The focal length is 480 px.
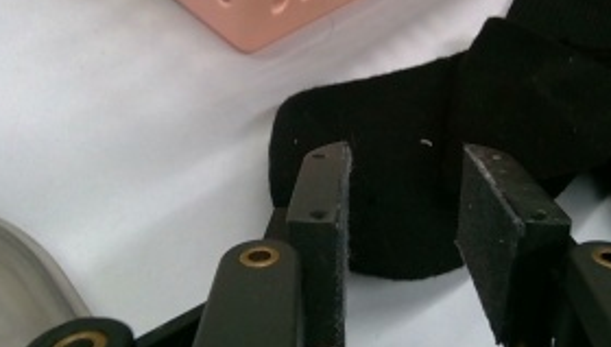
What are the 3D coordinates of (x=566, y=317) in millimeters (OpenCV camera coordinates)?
(38, 21, 65)

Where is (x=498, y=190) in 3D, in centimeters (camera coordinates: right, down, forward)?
(3.3, 0.3, 7.9)

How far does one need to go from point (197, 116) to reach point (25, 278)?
7.0cm

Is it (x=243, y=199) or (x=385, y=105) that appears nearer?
(x=243, y=199)

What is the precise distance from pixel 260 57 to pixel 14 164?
0.090 meters

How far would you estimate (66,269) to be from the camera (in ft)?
0.430

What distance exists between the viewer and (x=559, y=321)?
0.219 ft

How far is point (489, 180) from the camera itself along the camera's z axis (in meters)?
0.083

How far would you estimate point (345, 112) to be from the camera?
0.556ft

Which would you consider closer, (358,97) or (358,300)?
(358,300)

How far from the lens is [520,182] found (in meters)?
0.081

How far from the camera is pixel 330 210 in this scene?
76 mm

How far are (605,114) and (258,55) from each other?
129 mm

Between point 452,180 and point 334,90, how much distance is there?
0.177 feet

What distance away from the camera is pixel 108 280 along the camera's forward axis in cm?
13.1

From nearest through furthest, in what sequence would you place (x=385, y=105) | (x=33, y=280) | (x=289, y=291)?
1. (x=289, y=291)
2. (x=33, y=280)
3. (x=385, y=105)

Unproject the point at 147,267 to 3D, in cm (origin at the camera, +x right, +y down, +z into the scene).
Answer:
(-4.3, 2.6, 13.5)

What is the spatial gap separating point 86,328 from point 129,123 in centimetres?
10.7

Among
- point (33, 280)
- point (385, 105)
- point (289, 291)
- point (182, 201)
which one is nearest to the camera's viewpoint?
point (289, 291)

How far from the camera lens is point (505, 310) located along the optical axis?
0.239ft

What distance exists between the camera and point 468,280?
0.145 m

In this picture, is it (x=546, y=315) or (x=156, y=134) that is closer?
(x=546, y=315)

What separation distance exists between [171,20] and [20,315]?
11.8cm
